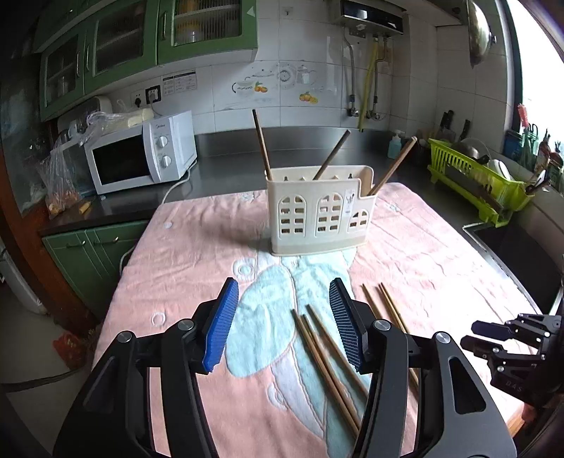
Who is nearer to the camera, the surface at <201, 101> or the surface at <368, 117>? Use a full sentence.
Of the two, the surface at <201, 101> and the surface at <368, 117>, the one nearest the camera is the surface at <201, 101>.
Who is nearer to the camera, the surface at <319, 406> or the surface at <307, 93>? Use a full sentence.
Of the two, the surface at <319, 406> and the surface at <307, 93>, the one nearest the camera is the surface at <319, 406>.
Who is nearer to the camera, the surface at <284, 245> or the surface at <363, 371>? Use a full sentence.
Of the two, the surface at <284, 245> and the surface at <363, 371>, the one nearest the camera is the surface at <363, 371>.
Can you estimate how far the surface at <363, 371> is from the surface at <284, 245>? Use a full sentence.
Going straight from the surface at <284, 245> to the surface at <363, 371> covers 32 cm.
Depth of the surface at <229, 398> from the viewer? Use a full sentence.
By my estimate, the surface at <229, 398> is 19 cm from the camera.
